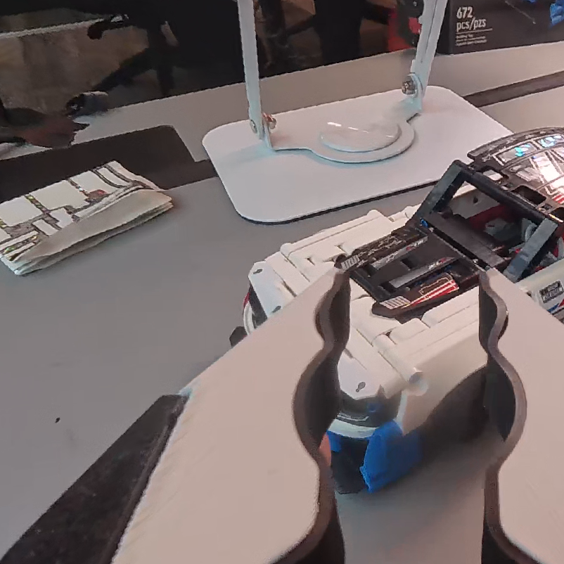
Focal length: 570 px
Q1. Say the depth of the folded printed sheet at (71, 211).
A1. Approximately 42 cm.

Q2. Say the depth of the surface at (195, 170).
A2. Approximately 47 cm.

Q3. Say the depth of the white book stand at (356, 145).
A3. Approximately 44 cm.

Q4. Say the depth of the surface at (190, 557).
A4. Approximately 7 cm.

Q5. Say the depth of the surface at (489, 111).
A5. Approximately 49 cm.

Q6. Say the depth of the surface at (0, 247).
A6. Approximately 40 cm.

